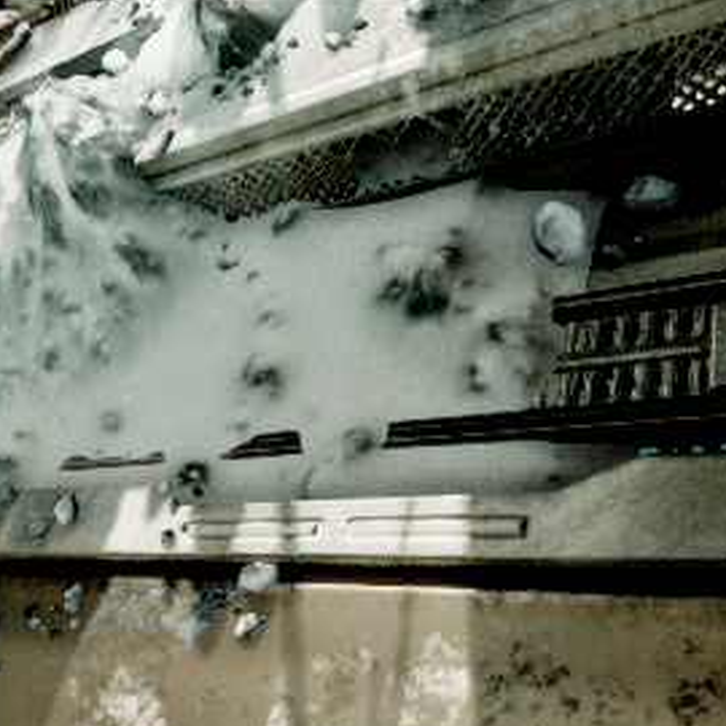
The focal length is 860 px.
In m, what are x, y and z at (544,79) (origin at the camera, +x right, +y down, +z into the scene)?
(0.65, -1.01, 3.42)

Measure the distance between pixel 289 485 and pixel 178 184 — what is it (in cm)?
177

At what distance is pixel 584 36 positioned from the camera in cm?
331

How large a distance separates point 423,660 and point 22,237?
319 centimetres

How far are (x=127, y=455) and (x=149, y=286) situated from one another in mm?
871

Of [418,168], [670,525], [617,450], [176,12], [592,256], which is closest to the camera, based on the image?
[670,525]

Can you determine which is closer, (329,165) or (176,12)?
(329,165)

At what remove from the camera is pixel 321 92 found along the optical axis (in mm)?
3852

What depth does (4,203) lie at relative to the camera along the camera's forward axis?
15.4 ft

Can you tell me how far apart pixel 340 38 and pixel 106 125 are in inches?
51.1

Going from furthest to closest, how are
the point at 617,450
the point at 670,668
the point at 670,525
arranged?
1. the point at 617,450
2. the point at 670,525
3. the point at 670,668

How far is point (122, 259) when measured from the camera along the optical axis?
13.9ft

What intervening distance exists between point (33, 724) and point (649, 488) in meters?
2.46

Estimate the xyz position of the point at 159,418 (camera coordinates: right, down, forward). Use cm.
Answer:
(-91, 26, 380)

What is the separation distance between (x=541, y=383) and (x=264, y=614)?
1.25 meters

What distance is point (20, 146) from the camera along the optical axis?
15.6 ft

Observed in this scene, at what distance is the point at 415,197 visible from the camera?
3701mm

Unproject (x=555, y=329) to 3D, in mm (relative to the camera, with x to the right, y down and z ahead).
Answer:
(652, -95, 3060)

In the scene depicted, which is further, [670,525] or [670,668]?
[670,525]

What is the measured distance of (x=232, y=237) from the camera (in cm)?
413

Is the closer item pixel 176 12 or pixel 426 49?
pixel 426 49

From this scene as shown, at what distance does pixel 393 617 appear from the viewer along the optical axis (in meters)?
2.70

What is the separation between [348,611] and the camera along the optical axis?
2.79 metres
